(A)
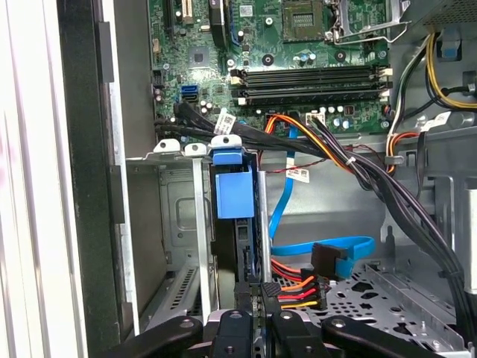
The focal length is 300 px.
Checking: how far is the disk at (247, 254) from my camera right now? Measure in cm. 17.8 cm.
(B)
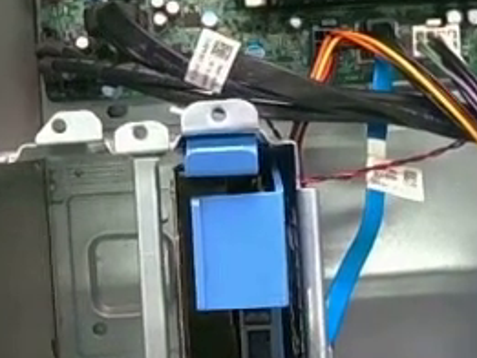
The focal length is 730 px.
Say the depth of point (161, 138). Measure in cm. 16.3 cm.
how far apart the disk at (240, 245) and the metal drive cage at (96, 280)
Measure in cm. 17.1 cm.
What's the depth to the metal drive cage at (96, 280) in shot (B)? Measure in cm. 32.2 cm.
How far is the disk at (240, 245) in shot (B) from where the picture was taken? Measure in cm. 16.6 cm.
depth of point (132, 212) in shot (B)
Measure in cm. 32.0 cm.
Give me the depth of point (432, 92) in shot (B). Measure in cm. 25.2 cm.
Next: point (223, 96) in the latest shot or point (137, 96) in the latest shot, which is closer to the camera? Point (223, 96) in the latest shot.
